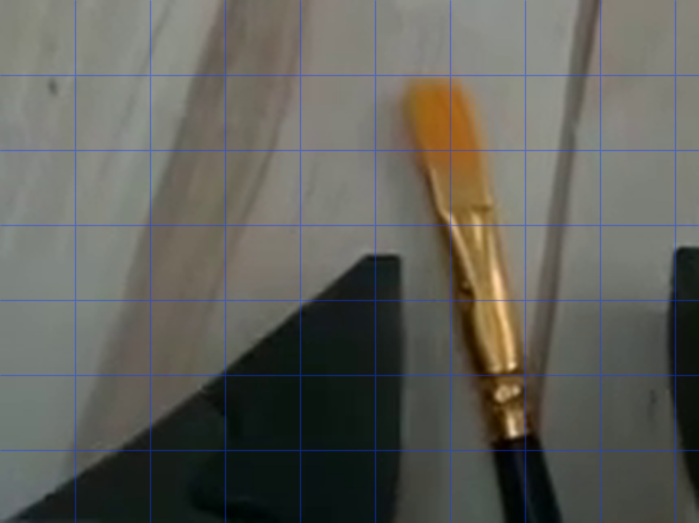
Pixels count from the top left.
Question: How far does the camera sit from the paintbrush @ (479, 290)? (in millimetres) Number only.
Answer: 99

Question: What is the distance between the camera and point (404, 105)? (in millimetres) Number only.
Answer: 107

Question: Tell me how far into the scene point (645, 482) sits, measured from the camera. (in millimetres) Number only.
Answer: 95

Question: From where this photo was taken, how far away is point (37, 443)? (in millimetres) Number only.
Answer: 102

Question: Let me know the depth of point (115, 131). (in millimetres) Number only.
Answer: 109

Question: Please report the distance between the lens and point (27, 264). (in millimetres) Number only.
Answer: 106

